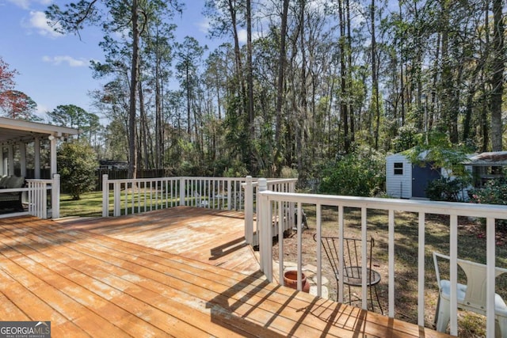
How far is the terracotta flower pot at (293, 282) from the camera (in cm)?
260.2
